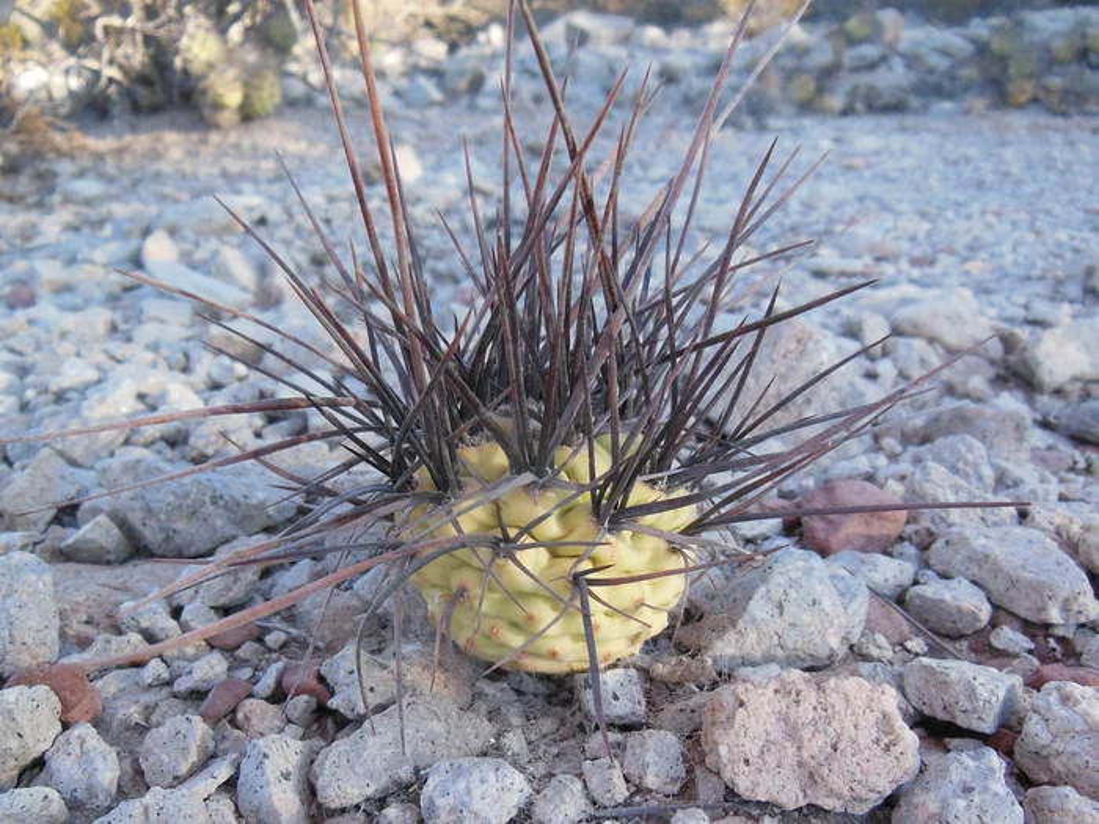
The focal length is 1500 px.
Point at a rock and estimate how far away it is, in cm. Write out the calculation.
Location: (809, 741)
Endpoints: (702, 730), (917, 752)
Apparent size = √((917 − 702)² + (752 − 730)²) = 216 px
Physical size ≈ 4.2 cm
Depth = focal length × physical size / apparent size = 1500 × 4.2 / 216 = 29.2 cm
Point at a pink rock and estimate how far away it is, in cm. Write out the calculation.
Location: (850, 525)
Endpoints: (801, 520), (906, 518)
Apparent size = √((906 − 801)² + (520 − 518)²) = 105 px
Physical size ≈ 2.7 cm
Depth = focal length × physical size / apparent size = 1500 × 2.7 / 105 = 38.6 cm
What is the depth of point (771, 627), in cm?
33.4
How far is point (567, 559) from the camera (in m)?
0.299
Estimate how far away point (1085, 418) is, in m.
0.471
